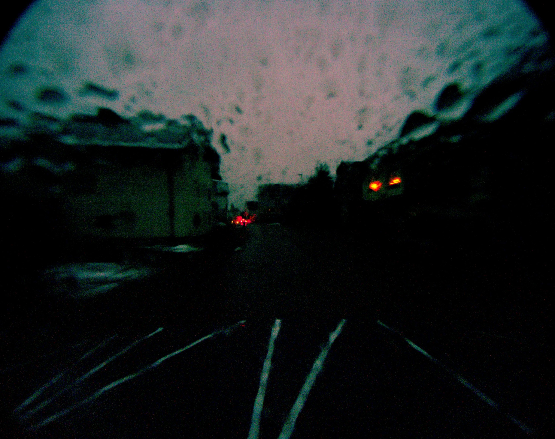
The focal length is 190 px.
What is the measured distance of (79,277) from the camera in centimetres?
581

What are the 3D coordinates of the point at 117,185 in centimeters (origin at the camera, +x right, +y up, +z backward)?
(-984, 224, -1194)

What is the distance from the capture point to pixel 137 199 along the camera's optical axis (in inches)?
478

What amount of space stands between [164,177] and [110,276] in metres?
8.03

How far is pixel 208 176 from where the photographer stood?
1955 cm

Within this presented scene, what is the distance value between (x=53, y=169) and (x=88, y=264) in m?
8.74

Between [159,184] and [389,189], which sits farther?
[389,189]

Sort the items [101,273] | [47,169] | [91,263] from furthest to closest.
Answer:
[47,169], [91,263], [101,273]

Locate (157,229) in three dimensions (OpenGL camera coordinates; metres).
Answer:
(-7.73, -0.48, -12.44)

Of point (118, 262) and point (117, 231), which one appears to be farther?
point (117, 231)

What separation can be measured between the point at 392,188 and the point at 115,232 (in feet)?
62.0

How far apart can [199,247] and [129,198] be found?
5.29 metres

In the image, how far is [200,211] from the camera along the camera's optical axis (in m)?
16.0

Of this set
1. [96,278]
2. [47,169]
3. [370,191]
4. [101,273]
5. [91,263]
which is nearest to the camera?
[96,278]

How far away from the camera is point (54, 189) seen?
11.4m

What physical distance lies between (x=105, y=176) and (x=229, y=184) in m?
25.4

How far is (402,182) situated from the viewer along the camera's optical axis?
13.3 m

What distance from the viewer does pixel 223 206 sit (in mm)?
32364

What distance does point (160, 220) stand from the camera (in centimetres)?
1241

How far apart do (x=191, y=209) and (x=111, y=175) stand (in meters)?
4.88

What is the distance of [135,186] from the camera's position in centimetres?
1207

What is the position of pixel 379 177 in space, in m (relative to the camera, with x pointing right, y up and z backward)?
(8.76, 3.79, -16.92)
